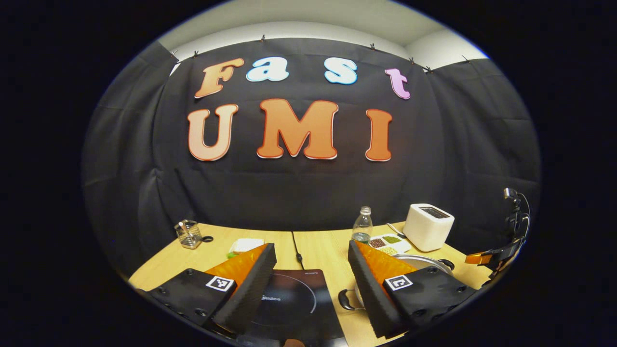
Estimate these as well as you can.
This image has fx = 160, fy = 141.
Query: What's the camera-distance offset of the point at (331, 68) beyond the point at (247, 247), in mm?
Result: about 224 mm
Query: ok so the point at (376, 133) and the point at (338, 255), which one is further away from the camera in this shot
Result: the point at (376, 133)
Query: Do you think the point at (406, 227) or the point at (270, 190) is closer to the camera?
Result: the point at (406, 227)
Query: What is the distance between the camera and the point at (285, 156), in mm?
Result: about 680 mm
